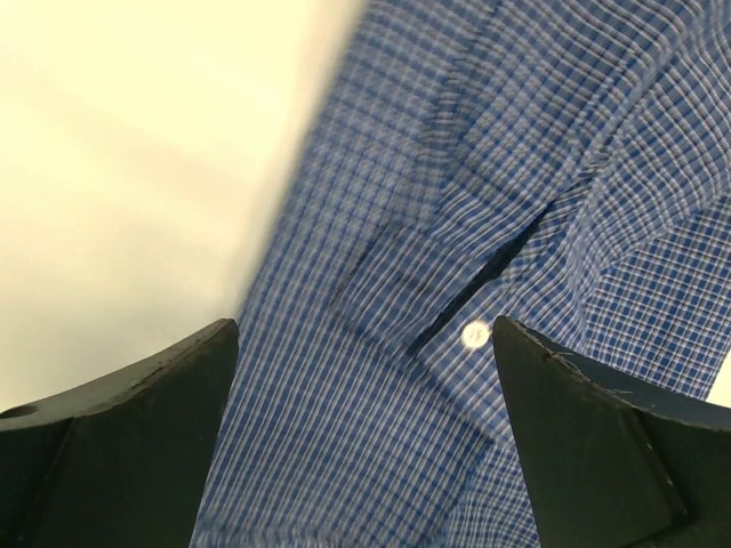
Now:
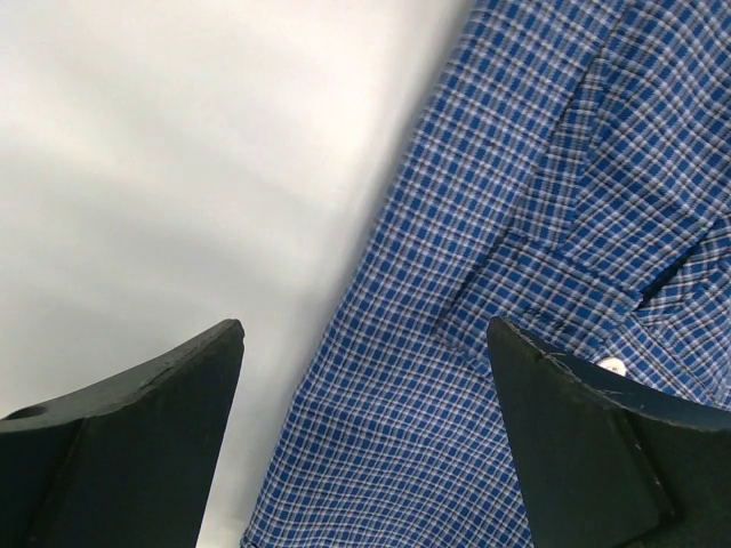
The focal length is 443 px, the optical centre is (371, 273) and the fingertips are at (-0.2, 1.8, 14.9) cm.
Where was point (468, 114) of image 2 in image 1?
[355, 124]
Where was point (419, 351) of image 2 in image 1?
[322, 320]
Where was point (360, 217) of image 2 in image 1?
[271, 208]
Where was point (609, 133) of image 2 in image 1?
[463, 136]
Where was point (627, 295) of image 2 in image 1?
[474, 260]
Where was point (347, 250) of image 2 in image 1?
[261, 236]
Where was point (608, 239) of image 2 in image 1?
[466, 220]
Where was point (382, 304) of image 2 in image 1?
[288, 279]
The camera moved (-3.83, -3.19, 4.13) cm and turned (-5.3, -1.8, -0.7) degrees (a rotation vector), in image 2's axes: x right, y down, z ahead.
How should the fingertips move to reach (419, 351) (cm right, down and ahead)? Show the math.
In image 1: (322, 320)
Lens distortion: small
Corrected for the turn = (322, 320) rotated by (5.3, 1.8, 0.7) degrees = (336, 278)
Disparity in x = 336 - 419 = -83 px
Pixels from centre = 336 - 371 = -35 px
Depth = (focal length * move right - pixels from centre * move ahead) / disparity = (443 * (-3.83) - (-35) * 4.13) / (-83) = (-1696.69 - (-144.55)) / (-83) = -1552.14 / (-83) = 18.7 cm
Right of the camera = (x - centre x) * depth / focal length = (419 - 371) * 18.7 / 443 = 2.0 cm
Down from the camera = (y - centre y) * depth / focal length = (351 - 273) * 18.7 / 443 = 3.3 cm
Offset = (right, down, depth) - fingertips = (2.0, 3.3, 18.7) - (-0.2, 1.8, 14.9) = (2.2, 1.5, 3.8) cm
Between the fingers? no
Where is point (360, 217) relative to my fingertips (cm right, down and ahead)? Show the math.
In image 1: (271, 208)
Lens distortion: small
Corrected for the turn = (271, 208) rotated by (5.3, 1.8, 0.7) degrees = (285, 165)
Disparity in x = 285 - 360 = -75 px
Pixels from centre = 285 - 371 = -86 px
Depth = (focal length * move right - pixels from centre * move ahead) / disparity = (443 * (-3.83) - (-86) * 4.13) / (-75) = (-1696.69 - (-355.18)) / (-75) = -1341.51 / (-75) = 17.9 cm
Right of the camera = (x - centre x) * depth / focal length = (360 - 371) * 17.9 / 443 = -0.4 cm
Down from the camera = (y - centre y) * depth / focal length = (217 - 273) * 17.9 / 443 = -2.3 cm
Offset = (right, down, depth) - fingertips = (-0.4, -2.3, 17.9) - (-0.2, 1.8, 14.9) = (-0.2, -4.1, 3.0) cm
Between the fingers? no
